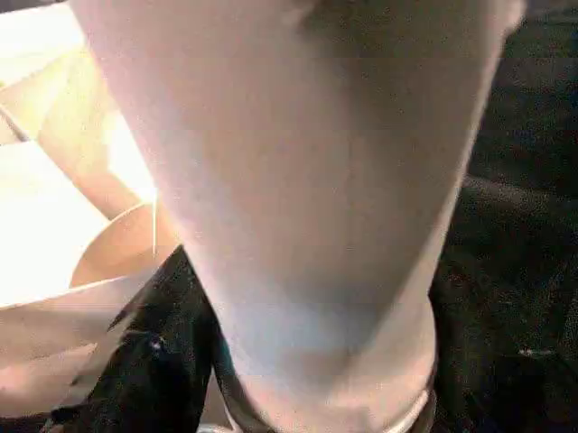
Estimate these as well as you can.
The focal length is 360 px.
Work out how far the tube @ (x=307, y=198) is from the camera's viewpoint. 4.6 centimeters
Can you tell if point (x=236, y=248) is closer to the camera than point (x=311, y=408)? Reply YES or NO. YES
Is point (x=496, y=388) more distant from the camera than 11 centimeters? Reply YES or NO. NO
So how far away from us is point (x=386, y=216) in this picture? 4.9 centimeters
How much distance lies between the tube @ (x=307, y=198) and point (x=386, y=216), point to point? 1.2 centimeters
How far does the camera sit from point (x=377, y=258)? 5.4 centimeters
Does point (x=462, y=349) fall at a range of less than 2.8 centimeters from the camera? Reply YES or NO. NO
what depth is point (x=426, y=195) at 5.0 centimeters
